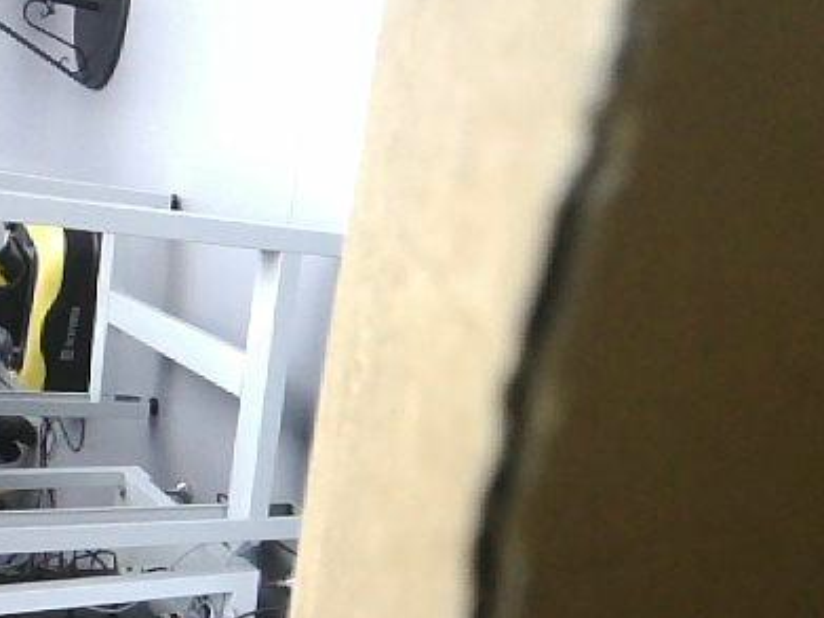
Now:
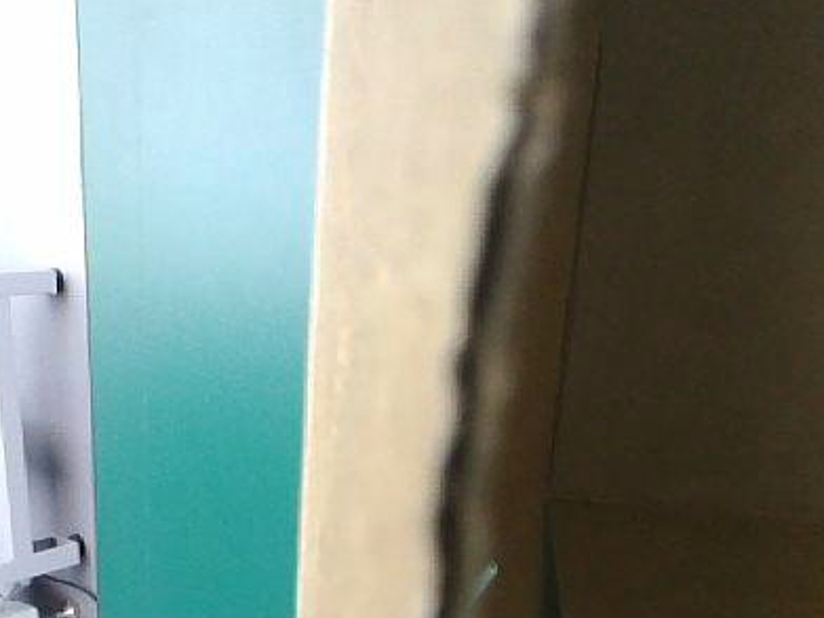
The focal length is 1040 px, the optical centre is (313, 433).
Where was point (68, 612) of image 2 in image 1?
[289, 582]
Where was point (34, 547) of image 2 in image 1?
[270, 510]
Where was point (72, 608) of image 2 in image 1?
[294, 579]
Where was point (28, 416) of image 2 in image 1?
[293, 378]
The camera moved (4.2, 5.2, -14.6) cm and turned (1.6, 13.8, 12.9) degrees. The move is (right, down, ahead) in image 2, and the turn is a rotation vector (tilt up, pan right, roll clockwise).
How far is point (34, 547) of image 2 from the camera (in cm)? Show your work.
Match in image 1: (270, 510)
Lens distortion: small
Without the rotation = (270, 510) rotated by (-1.6, -13.8, -12.9) degrees = (36, 580)
Disparity in y = 580 - 547 = 33 px
Pixels from centre = 580 - 433 = 147 px
Depth = (focal length * move down - pixels from centre * move ahead) / disparity = (1040 * 5.2 - 147 * (-14.6)) / 33 = (5408 - (-2146.2)) / 33 = 7554.2 / 33 = 228.9 cm
